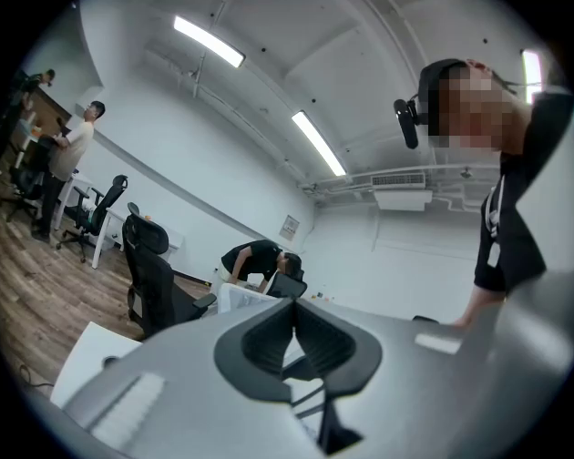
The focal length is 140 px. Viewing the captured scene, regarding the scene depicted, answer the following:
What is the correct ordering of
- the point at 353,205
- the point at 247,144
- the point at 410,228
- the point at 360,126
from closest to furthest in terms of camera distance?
the point at 360,126 < the point at 410,228 < the point at 247,144 < the point at 353,205

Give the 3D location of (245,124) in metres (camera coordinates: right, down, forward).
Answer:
(-0.821, -2.057, 2.253)

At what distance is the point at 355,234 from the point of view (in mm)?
2847

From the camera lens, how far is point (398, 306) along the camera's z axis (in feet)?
5.537

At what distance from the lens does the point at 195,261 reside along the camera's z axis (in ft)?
7.616

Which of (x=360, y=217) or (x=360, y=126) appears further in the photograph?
(x=360, y=217)

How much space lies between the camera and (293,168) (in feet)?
9.054

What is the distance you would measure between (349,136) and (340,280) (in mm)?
2741

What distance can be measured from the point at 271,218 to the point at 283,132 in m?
1.831

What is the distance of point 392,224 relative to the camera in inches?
93.25

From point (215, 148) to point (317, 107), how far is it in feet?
6.399

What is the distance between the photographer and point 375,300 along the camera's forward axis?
1984mm

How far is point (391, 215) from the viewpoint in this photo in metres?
2.448

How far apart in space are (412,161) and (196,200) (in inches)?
154.51

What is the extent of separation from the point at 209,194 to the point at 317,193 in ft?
8.223

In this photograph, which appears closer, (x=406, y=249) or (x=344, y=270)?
(x=406, y=249)

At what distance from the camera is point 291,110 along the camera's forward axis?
168.8cm

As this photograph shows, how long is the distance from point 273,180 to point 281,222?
997 millimetres

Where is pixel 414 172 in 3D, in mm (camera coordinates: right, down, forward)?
(2163, -984, 1727)

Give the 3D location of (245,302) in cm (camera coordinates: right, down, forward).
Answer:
(-12.3, 21.7, 37.0)

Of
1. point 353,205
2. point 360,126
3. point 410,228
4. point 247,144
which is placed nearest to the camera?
point 360,126

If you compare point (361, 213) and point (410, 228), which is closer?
point (410, 228)

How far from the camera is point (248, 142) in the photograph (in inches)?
101.67
